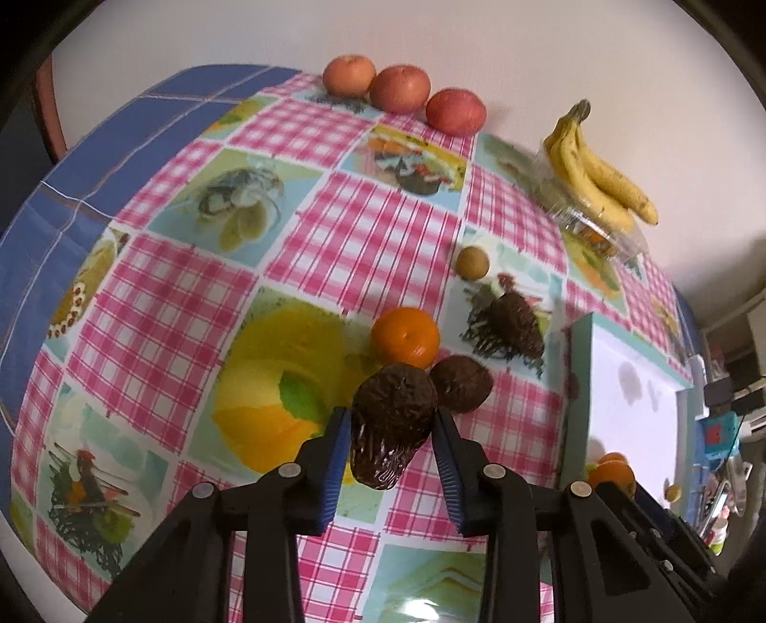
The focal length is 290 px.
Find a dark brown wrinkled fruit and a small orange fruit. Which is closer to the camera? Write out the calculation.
Dark brown wrinkled fruit: pixel (395, 405), depth ≈ 11.4 cm
Small orange fruit: pixel (405, 334), depth ≈ 15.7 cm
Comparison: 11.4 < 15.7
Closer: dark brown wrinkled fruit
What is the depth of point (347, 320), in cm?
18.2
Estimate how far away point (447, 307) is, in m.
0.207
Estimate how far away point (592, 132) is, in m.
0.281
